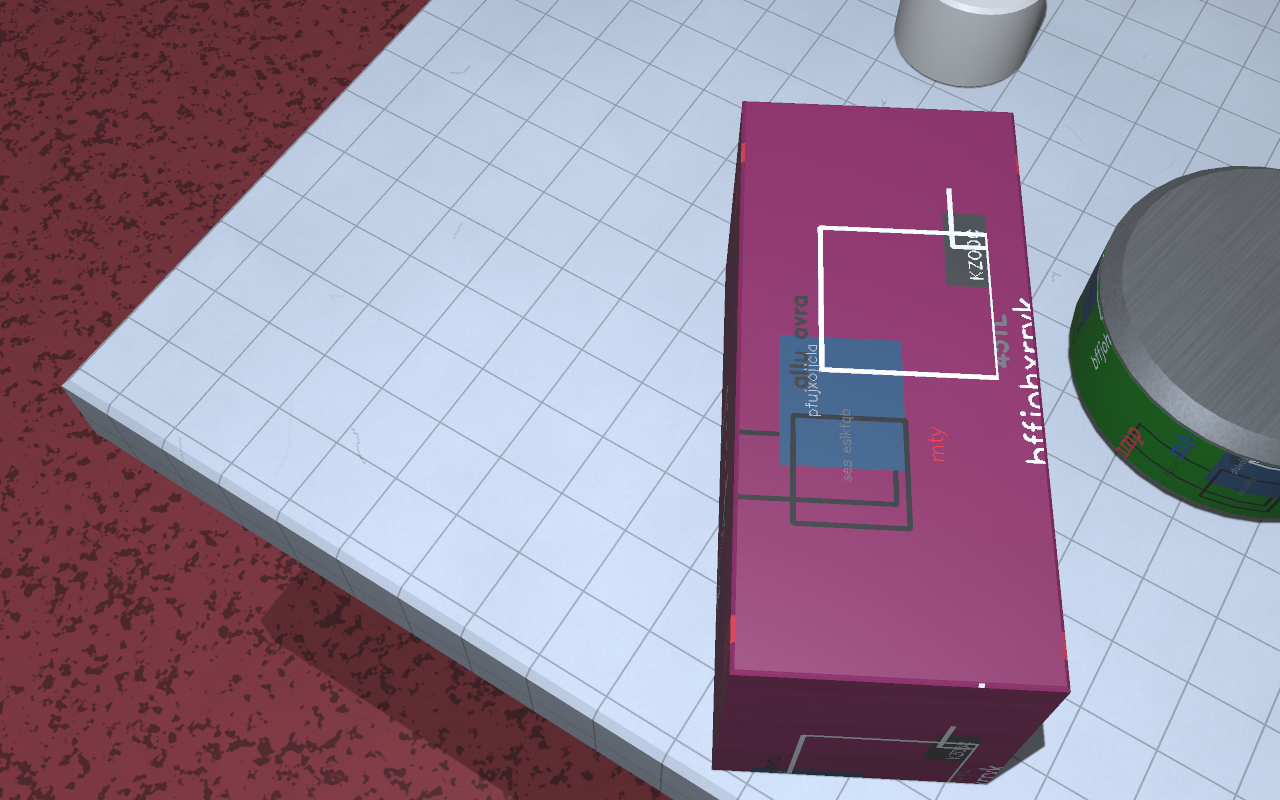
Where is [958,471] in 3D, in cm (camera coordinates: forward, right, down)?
(26.6, 6.1, 1.4)

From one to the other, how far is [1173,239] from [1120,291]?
21 millimetres

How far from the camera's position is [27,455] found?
4.479ft

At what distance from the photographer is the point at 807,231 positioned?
293 mm

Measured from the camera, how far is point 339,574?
13.59 inches

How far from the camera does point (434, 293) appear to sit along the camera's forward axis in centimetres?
36.8

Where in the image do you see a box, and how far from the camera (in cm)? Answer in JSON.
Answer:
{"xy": [881, 452], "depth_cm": 26.8}

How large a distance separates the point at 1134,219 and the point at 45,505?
1226 mm

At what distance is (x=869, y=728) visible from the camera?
0.893 feet

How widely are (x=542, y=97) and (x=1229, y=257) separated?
0.189 meters

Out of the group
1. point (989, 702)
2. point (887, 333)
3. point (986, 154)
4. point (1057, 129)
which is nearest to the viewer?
point (989, 702)

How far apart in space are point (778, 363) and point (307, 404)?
13.4cm

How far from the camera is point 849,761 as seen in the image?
11.59 inches

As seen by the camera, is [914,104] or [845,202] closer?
[845,202]

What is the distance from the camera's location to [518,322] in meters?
0.363

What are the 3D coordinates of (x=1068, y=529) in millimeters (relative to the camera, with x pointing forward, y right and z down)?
(335, 103, 31)

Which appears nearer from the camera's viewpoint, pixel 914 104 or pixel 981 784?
pixel 981 784

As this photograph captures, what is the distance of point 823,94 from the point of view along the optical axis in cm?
40.1
